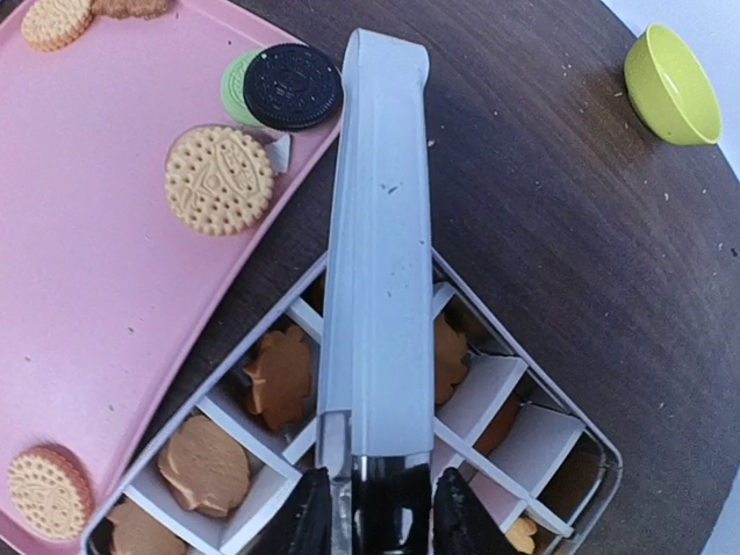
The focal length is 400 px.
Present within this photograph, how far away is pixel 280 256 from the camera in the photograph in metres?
0.18

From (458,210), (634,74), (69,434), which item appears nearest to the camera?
(69,434)

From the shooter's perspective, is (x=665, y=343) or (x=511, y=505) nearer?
(x=511, y=505)

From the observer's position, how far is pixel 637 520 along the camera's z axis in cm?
22.9

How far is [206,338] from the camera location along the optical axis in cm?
16.3

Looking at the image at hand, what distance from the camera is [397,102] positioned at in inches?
4.23

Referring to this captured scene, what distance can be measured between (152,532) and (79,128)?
188mm

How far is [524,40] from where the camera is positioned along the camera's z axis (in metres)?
0.24

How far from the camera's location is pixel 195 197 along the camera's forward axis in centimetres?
15.1

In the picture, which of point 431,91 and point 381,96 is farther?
point 431,91

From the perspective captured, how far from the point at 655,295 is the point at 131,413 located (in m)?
0.34

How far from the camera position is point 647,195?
0.26m

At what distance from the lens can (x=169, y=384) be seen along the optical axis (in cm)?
15.1

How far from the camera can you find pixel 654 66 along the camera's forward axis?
208mm

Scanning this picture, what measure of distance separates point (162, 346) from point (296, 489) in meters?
0.11

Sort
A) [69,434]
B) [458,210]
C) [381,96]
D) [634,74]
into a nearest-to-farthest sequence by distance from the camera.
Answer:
[381,96], [69,434], [458,210], [634,74]

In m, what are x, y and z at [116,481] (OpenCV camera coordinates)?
(-0.114, 0.092, 0.136)

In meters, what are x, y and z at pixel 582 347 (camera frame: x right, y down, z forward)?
(0.133, 0.044, 0.221)

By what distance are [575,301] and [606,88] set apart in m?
0.18

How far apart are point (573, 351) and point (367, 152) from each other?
19.0 centimetres

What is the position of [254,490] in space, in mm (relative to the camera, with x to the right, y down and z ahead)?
(-47, 86, 139)

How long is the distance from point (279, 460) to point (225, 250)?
93 mm
